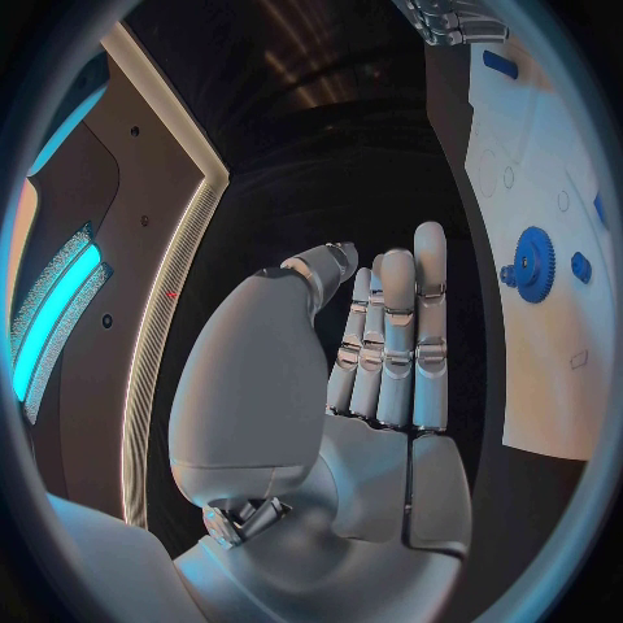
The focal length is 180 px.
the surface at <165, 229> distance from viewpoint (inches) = 45
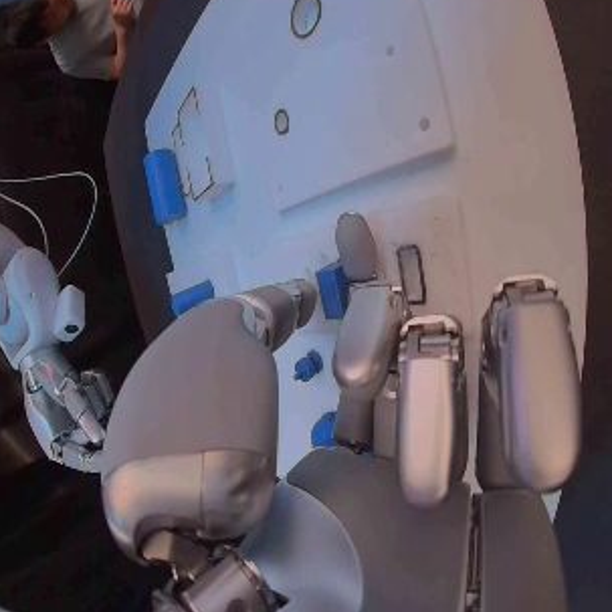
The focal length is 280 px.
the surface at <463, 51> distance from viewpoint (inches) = 3
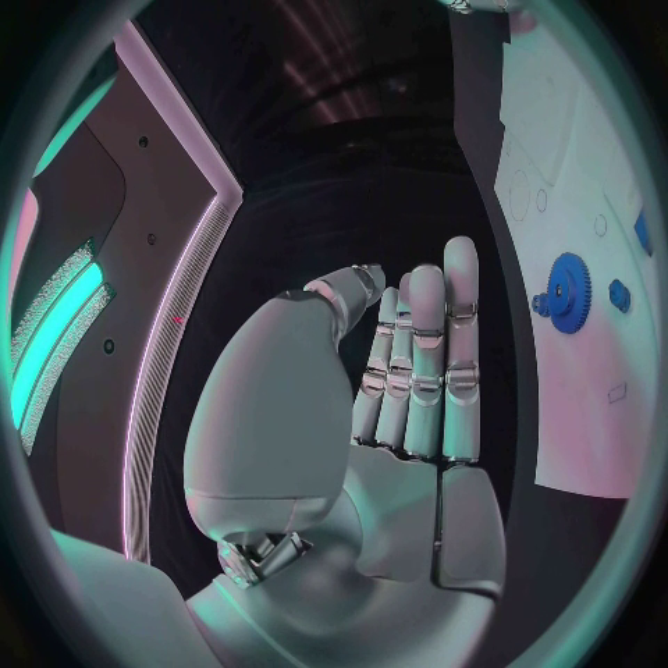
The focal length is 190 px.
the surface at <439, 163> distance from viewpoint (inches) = 31
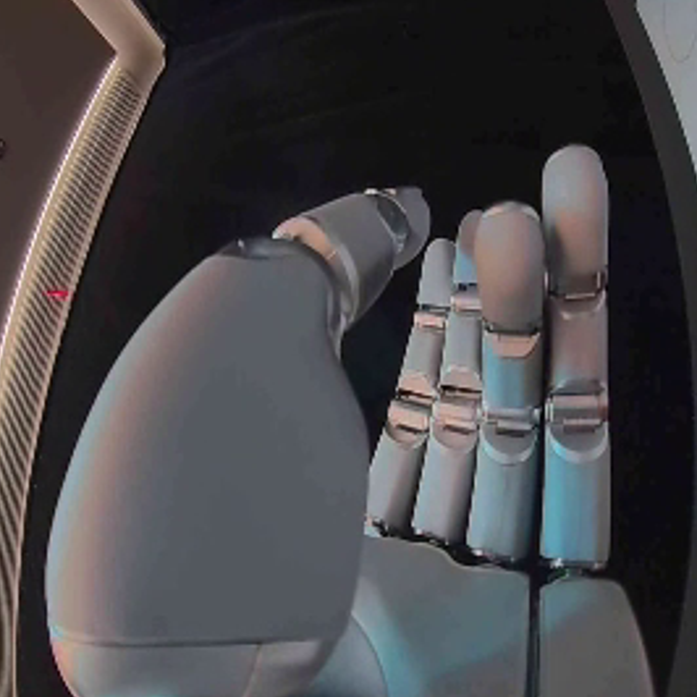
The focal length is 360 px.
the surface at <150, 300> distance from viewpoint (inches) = 38
